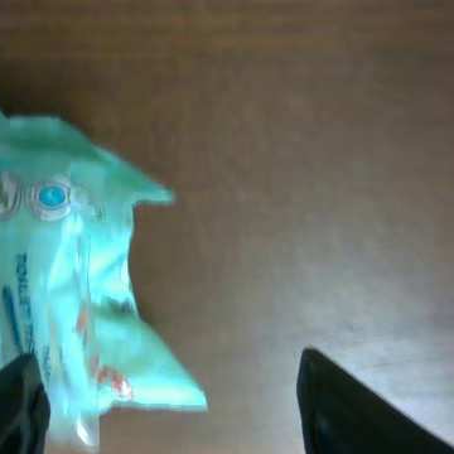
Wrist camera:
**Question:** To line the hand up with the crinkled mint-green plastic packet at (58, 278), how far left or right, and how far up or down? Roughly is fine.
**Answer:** left 3 centimeters / up 1 centimeter

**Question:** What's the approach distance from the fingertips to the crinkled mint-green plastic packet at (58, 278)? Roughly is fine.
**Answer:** roughly 3 centimeters

